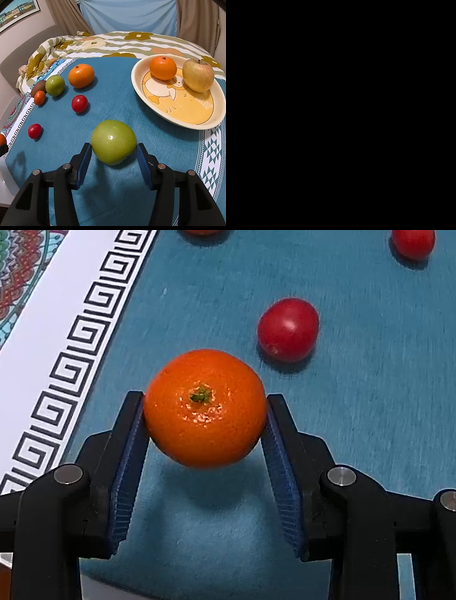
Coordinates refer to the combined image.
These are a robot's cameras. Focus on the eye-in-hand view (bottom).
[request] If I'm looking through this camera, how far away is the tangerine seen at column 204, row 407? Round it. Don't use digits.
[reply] four inches
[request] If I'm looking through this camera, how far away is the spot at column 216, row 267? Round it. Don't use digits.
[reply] eight inches
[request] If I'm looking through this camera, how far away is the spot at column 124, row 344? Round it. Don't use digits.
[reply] eight inches
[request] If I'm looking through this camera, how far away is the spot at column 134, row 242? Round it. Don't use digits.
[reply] nine inches
